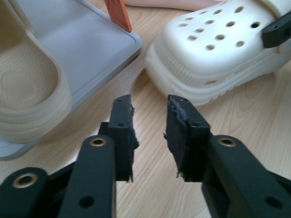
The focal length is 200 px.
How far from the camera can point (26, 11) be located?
27.5cm

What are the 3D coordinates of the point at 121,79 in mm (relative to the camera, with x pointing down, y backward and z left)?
(-40, -265, 33)

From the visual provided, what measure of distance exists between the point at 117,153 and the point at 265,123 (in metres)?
0.279

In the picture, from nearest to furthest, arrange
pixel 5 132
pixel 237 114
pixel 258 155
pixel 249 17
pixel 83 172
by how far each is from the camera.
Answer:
pixel 83 172 → pixel 5 132 → pixel 249 17 → pixel 258 155 → pixel 237 114

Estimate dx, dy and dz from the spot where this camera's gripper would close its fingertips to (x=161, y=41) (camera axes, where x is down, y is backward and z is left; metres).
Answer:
(-0.070, -0.088, -0.015)

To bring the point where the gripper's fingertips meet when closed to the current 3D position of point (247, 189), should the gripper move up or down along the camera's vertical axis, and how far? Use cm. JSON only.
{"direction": "down", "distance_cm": 1.9}

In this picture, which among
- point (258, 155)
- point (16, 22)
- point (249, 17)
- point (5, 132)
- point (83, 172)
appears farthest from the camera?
point (258, 155)

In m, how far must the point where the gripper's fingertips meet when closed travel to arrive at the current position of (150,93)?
0.156

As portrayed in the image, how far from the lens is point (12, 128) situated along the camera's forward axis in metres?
0.155

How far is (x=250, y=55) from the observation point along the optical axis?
8.37 inches

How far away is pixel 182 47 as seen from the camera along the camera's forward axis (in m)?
0.185

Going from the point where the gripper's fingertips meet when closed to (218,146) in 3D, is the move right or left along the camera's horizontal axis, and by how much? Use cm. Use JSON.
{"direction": "right", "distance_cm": 2.4}

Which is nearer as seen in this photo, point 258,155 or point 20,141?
point 20,141

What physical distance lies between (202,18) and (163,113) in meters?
0.116

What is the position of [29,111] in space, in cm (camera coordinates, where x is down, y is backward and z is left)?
(0.2, -15.0, 9.3)

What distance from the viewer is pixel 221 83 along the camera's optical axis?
22.3 centimetres

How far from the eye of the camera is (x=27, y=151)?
0.190 m

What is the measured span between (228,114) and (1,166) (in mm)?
276

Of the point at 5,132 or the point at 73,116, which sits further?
the point at 73,116

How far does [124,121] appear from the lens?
0.077m

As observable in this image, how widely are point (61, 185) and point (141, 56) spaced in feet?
0.844

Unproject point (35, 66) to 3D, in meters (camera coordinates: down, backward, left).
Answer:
(-0.043, -0.189, 0.111)

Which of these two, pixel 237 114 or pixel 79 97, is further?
pixel 237 114

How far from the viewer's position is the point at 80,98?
0.225 meters

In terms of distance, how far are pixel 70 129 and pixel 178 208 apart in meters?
0.141

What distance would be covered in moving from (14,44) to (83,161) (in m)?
0.199

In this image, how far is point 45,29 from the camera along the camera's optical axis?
265 mm
